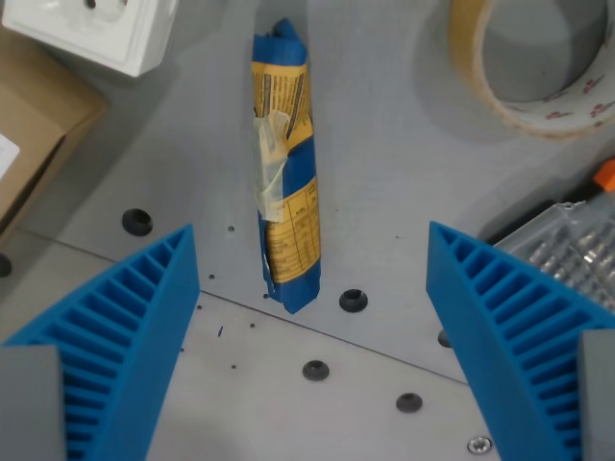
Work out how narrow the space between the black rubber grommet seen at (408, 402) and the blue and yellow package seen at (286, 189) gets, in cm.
11.5 centimetres
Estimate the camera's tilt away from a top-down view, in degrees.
25°
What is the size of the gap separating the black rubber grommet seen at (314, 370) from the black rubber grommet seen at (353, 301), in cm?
4.3 centimetres
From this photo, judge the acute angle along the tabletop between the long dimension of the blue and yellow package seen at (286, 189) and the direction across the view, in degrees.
88°
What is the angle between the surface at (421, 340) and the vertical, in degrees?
90°
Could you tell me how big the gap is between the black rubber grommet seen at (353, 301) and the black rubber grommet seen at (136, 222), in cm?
12.3 centimetres
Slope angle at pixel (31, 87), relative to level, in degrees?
89°
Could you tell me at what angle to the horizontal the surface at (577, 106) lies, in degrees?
90°
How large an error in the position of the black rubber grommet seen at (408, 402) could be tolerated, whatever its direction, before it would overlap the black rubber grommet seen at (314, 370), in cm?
5.2 centimetres
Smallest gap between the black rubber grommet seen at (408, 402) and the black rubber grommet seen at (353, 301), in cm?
7.5 centimetres
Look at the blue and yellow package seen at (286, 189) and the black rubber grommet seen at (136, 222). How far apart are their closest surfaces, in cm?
7.1 centimetres
